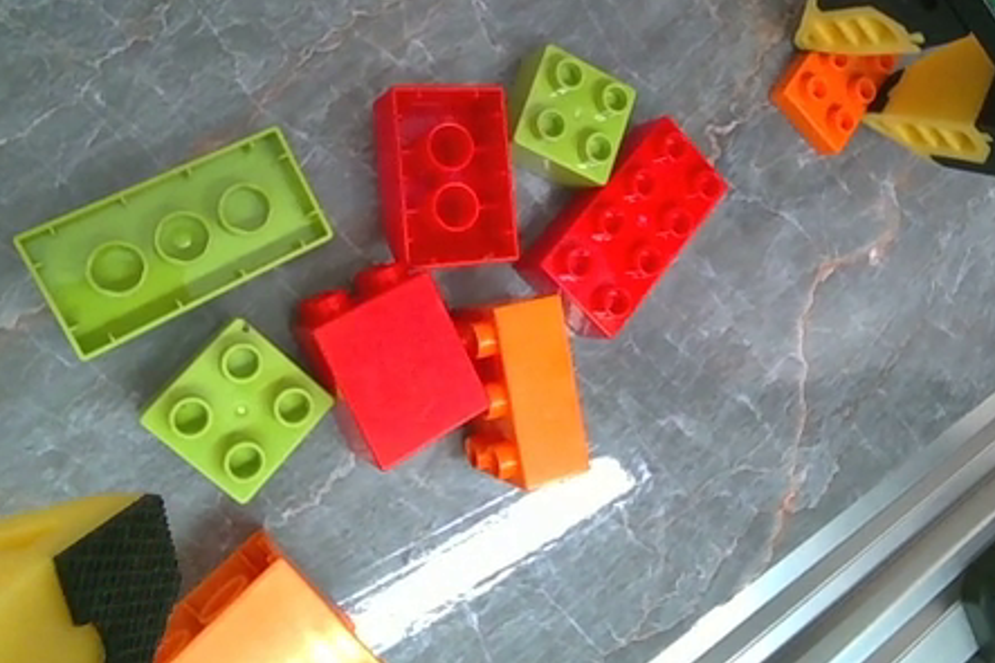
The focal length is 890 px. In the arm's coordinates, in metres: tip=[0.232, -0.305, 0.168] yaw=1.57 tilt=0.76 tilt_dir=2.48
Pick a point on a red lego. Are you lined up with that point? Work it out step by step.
Red lego: pixel (621, 232)
Spot straight below the gripper: (314, 422)
Offset right in the picture ≈ 0.086 m
Offset up in the picture ≈ 0.048 m
Picture right, in the arm's axes = (cos(yaw), sin(yaw)) = (cos(1.57), sin(1.57)) = (0.001, 1.000)
Picture up, in the arm's axes = (-sin(yaw), cos(yaw)) = (-1.000, 0.001)
Move = offset right × picture right + offset up × picture up = 0.086 × (0.001, 1.000) + 0.048 × (-1.000, 0.001) = (-0.048, 0.086) m
Goal = tip + move = (0.232, -0.305) + (-0.048, 0.086) = (0.184, -0.219) m
Distance to move = √((-0.048)² + 0.086²) = 0.098 m
Lined up (within 0.02 m)? 0.098 ≥ 0.02, so no
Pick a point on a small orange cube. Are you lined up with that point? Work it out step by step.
Small orange cube: pixel (825, 95)
Spot straight below the gripper: (314, 422)
Offset right in the picture ≈ 0.174 m
Offset up in the picture ≈ 0.100 m
Picture right, in the arm's axes = (cos(yaw), sin(yaw)) = (cos(1.57), sin(1.57)) = (0.001, 1.000)
Picture up, in the arm's axes = (-sin(yaw), cos(yaw)) = (-1.000, 0.001)
Move = offset right × picture right + offset up × picture up = 0.174 × (0.001, 1.000) + 0.100 × (-1.000, 0.001) = (-0.100, 0.174) m
Goal = tip + move = (0.232, -0.305) + (-0.100, 0.174) = (0.132, -0.131) m
Distance to move = √((-0.100)² + 0.174²) = 0.201 m
Lined up (within 0.02 m)? 0.201 ≥ 0.02, so no
